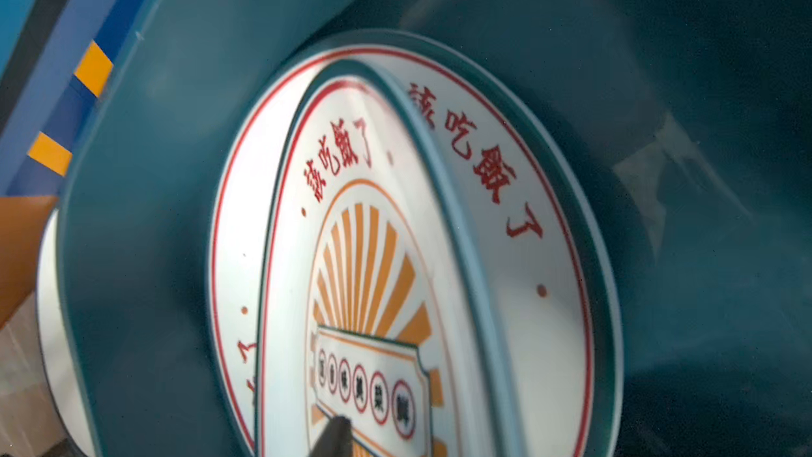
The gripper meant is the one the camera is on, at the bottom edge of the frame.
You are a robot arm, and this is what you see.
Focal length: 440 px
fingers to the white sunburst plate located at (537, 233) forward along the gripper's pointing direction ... 4cm.
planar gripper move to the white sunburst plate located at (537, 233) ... Right by 3cm; up by 3cm.
